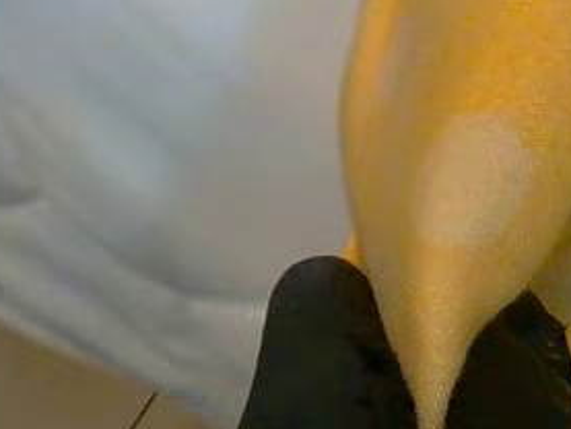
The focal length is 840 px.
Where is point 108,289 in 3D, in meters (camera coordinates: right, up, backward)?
(-0.040, -0.017, -0.193)

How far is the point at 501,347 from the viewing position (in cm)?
6.8

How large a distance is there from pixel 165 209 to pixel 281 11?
0.046m

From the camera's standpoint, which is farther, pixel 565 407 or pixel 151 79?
pixel 151 79

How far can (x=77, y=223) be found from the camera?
18.1cm

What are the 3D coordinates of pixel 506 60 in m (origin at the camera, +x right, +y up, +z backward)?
(0.016, 0.011, -0.062)

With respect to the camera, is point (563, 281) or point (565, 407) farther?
point (563, 281)

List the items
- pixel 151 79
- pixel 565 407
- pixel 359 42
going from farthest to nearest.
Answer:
1. pixel 151 79
2. pixel 359 42
3. pixel 565 407

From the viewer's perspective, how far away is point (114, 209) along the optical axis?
0.559 ft

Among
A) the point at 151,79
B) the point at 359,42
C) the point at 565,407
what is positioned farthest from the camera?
the point at 151,79

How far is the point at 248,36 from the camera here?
0.140m

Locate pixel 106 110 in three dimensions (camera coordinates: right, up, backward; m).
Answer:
(-0.033, 0.019, -0.159)

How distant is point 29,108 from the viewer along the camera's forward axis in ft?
0.556

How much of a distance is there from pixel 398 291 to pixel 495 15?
0.023 meters

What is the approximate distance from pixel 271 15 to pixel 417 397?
0.284ft

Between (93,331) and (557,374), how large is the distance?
16.1 centimetres

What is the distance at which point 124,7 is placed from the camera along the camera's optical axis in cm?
14.9

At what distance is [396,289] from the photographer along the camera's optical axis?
0.067 meters

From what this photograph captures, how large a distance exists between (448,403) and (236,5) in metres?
0.092

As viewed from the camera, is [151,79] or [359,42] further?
[151,79]

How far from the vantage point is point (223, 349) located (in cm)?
17.9

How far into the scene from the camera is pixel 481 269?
6.3 centimetres
